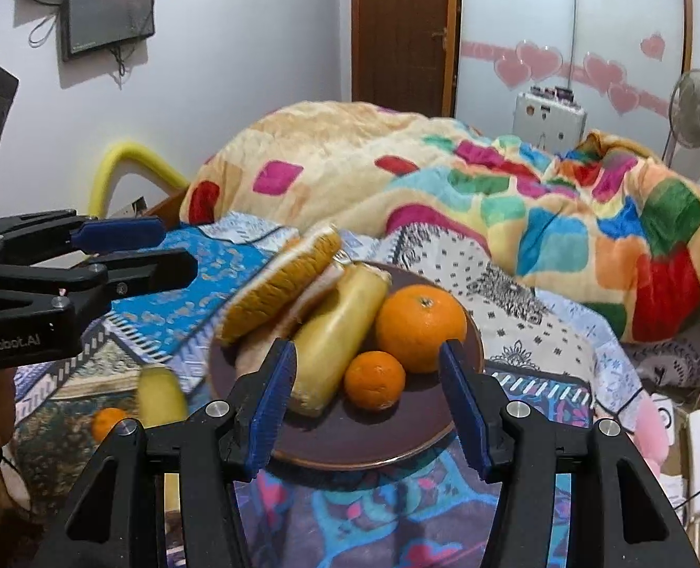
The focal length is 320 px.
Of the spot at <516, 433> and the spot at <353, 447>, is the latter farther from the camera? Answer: Yes.
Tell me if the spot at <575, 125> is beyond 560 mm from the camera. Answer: Yes.
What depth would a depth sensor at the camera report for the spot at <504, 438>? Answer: 68 mm.
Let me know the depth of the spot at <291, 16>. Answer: 1563 mm.
